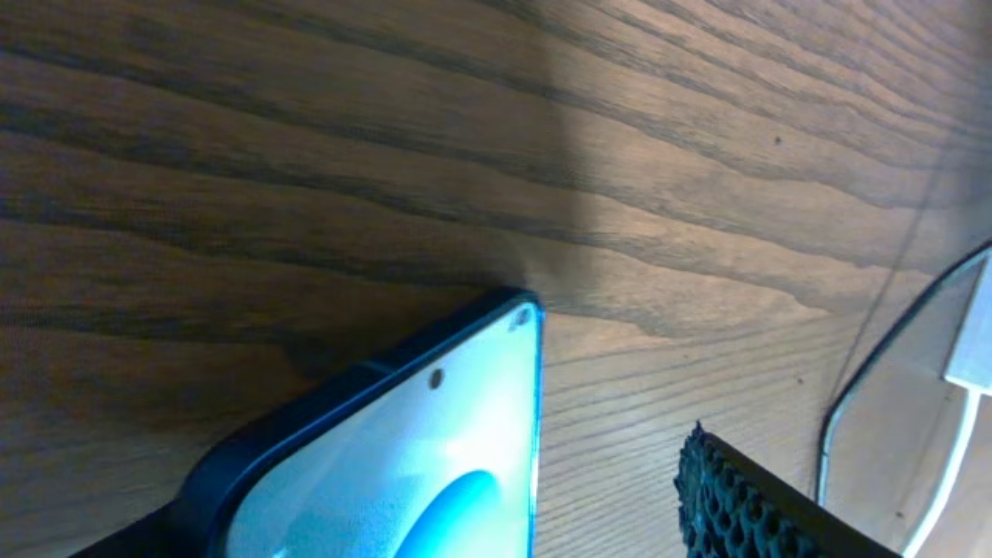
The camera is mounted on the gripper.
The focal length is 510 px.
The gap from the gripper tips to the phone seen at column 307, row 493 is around 35 mm.
